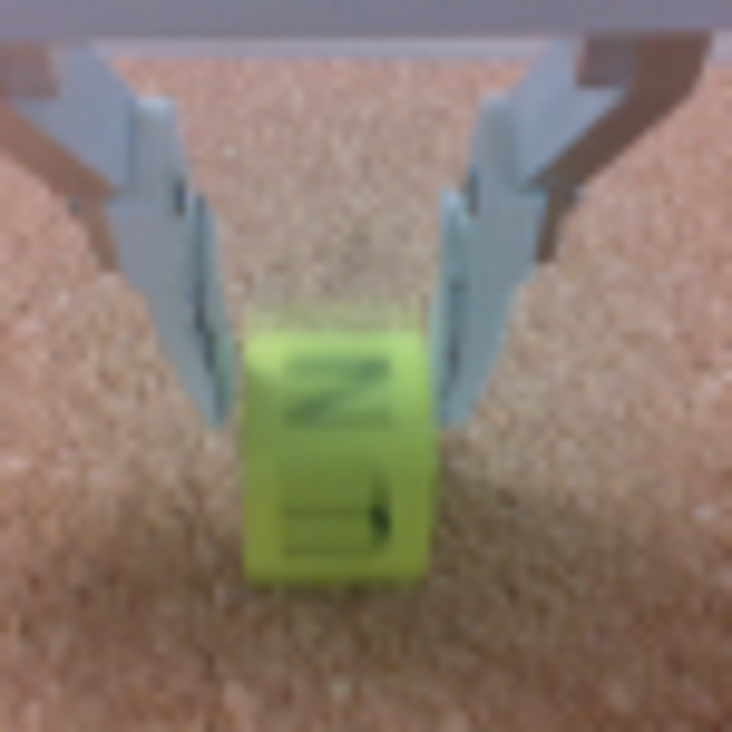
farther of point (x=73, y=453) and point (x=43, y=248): point (x=43, y=248)
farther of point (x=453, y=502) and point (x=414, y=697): point (x=453, y=502)
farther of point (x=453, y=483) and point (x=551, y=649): point (x=453, y=483)
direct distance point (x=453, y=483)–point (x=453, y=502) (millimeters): 5
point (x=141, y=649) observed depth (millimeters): 187
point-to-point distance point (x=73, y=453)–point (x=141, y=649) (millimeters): 53
